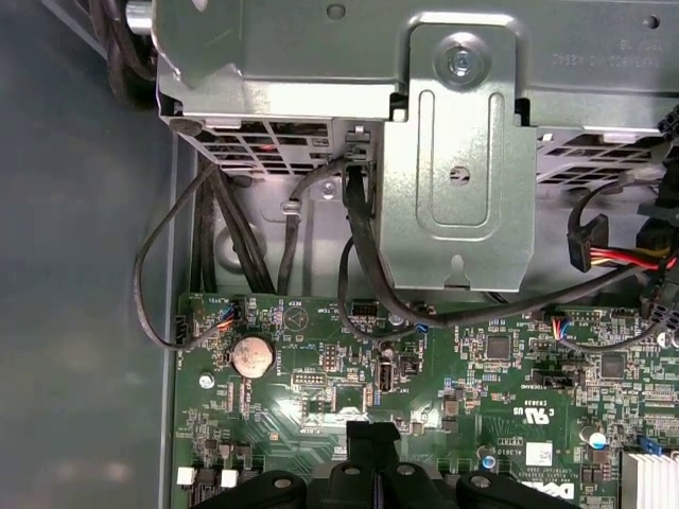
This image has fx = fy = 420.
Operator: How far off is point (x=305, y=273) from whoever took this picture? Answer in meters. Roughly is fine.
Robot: 0.23
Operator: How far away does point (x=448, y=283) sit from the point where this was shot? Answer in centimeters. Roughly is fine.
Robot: 13
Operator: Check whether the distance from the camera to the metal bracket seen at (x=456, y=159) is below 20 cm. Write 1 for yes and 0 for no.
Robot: 1
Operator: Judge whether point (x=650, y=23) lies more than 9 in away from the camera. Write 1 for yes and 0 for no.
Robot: 0
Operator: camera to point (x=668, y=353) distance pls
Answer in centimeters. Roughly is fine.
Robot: 21
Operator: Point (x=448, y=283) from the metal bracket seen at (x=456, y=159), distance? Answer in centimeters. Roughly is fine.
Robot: 4
